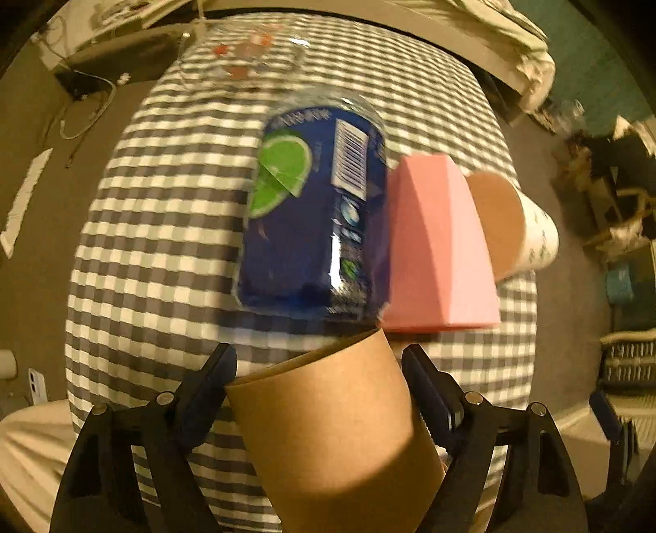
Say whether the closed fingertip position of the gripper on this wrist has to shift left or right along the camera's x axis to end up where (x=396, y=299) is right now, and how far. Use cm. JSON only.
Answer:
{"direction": "right", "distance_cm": 3.6}

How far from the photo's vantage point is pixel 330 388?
69 mm

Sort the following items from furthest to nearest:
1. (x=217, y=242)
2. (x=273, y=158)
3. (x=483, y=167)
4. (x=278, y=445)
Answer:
1. (x=483, y=167)
2. (x=217, y=242)
3. (x=273, y=158)
4. (x=278, y=445)

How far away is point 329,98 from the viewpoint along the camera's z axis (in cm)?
9.5

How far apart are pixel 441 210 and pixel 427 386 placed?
0.079 m

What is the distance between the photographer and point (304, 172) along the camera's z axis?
90 mm

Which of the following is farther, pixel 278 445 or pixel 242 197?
pixel 242 197

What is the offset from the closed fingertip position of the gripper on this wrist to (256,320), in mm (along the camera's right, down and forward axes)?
(-35, -12, 8)

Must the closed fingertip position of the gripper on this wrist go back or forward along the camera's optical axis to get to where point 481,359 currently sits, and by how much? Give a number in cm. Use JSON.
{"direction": "forward", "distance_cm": 2.3}

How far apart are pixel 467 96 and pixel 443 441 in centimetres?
35.7

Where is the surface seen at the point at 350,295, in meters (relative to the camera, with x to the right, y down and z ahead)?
(0.011, 0.005, 0.087)

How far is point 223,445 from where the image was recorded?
0.121m

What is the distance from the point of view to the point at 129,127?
146 millimetres

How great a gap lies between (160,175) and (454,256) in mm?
191

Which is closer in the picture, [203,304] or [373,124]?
[373,124]

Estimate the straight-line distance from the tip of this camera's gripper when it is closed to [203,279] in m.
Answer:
0.076

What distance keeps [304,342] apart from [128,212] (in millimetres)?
151

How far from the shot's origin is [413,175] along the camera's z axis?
0.119 metres

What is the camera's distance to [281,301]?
8.6 centimetres

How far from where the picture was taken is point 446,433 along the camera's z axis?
62mm

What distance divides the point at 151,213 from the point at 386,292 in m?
0.154

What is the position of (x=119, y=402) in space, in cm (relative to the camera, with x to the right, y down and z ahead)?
(-13.2, 8.1, 11.4)

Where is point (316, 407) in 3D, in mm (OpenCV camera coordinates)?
(-1, 37, 67)

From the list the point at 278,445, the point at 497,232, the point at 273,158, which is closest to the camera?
the point at 278,445

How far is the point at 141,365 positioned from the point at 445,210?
0.192 meters

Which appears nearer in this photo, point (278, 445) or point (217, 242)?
point (278, 445)

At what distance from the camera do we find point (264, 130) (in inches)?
4.04
